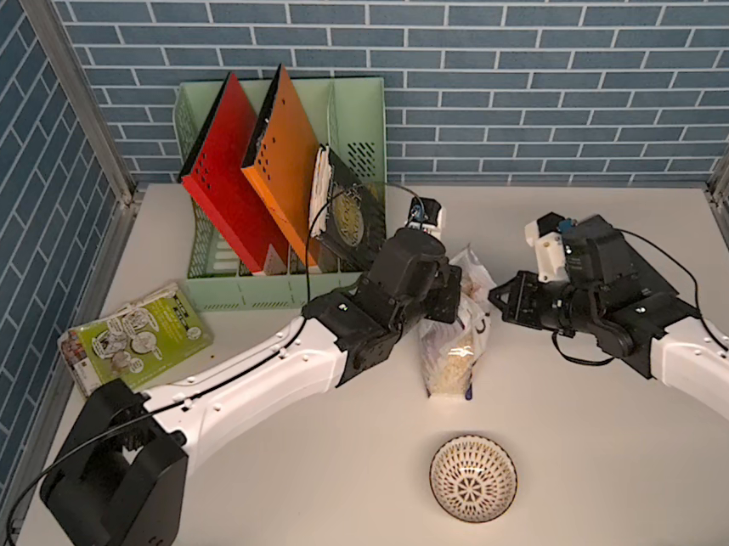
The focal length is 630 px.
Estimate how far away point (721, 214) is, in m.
1.26
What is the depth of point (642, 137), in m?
1.18
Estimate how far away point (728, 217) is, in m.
1.26
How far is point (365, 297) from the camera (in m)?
0.65
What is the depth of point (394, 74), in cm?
107.0
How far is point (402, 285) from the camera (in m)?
0.63
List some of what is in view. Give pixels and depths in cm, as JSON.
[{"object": "red perforated divider", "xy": [211, 168], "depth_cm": 86.5}, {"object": "mint green file crate", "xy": [345, 115], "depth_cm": 105.6}]
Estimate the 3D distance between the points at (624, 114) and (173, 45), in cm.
79.4
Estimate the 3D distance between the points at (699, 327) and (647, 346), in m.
0.05
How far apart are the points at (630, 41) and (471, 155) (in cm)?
34.5
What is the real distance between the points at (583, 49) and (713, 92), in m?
0.27
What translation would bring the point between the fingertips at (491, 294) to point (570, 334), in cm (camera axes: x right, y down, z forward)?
7.8, 3.9, -11.3
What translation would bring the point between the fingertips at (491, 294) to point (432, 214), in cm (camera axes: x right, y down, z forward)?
-8.8, -10.4, -13.3
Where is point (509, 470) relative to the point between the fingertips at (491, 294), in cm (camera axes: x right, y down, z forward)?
2.0, 23.2, -2.9
